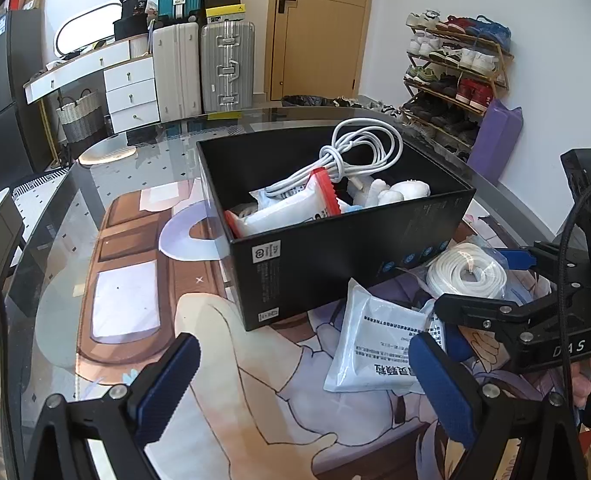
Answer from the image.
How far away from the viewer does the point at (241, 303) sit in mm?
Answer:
Around 131 millimetres.
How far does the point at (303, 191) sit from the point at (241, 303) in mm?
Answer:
Around 67 millimetres.
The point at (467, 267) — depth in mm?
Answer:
Around 177 millimetres.
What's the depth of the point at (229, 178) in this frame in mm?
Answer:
Around 203 millimetres.
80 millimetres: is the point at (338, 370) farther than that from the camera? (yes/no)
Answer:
Yes.
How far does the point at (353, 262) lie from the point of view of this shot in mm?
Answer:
Around 148 millimetres.
